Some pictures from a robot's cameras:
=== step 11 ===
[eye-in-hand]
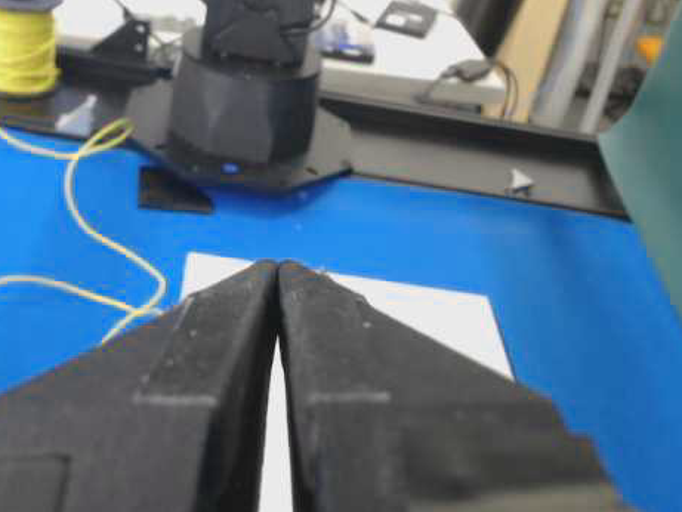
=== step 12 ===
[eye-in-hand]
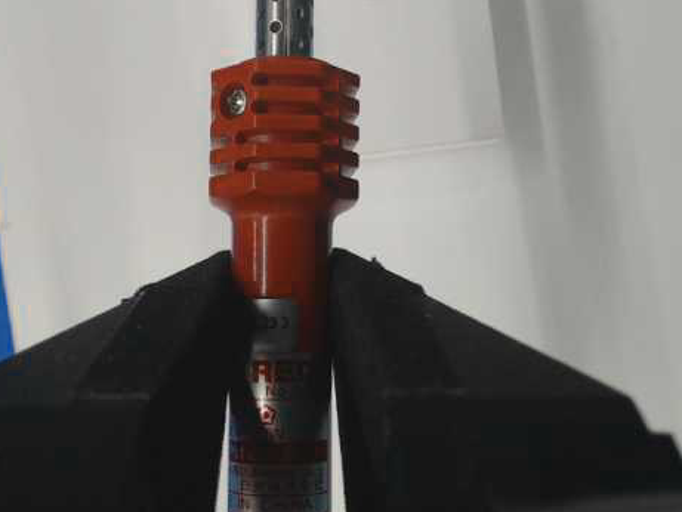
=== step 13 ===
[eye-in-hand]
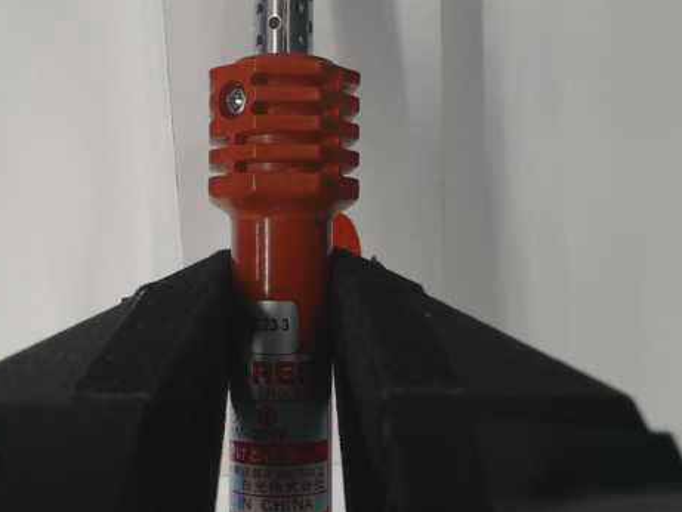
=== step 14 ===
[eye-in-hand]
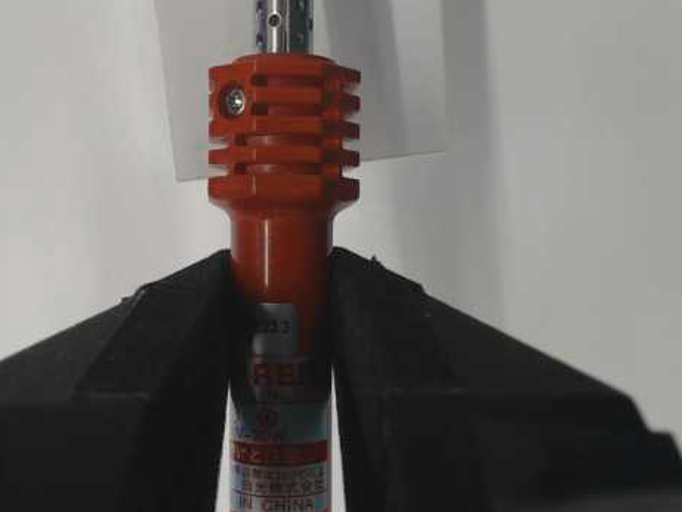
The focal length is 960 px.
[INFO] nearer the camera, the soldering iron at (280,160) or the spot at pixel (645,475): The spot at pixel (645,475).
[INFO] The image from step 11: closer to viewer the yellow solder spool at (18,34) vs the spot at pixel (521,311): The spot at pixel (521,311).
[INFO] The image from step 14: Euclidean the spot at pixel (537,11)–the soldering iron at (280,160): 4.1 inches.
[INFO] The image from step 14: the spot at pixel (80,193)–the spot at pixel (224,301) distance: 3.4 inches.
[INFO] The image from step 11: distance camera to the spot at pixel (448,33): 48.1 inches.
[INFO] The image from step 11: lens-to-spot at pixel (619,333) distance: 25.9 inches.
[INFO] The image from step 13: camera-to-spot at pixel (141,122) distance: 8.7 inches.
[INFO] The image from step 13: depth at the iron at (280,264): 5.8 inches.
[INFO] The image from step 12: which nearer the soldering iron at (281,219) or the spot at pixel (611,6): The soldering iron at (281,219).
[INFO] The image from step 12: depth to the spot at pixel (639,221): 10.8 inches.
